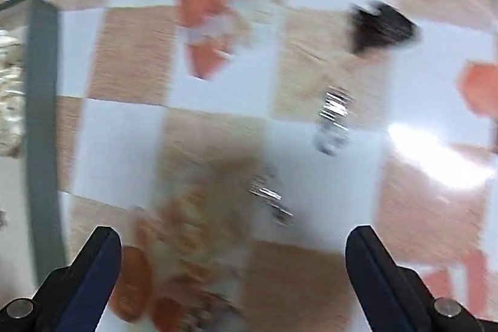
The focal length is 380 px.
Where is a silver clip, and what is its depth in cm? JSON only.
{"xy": [331, 134], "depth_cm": 19.4}
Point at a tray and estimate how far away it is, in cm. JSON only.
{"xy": [6, 263], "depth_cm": 24.7}
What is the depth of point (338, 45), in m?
0.198
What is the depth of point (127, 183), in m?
0.227
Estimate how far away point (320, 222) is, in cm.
19.1
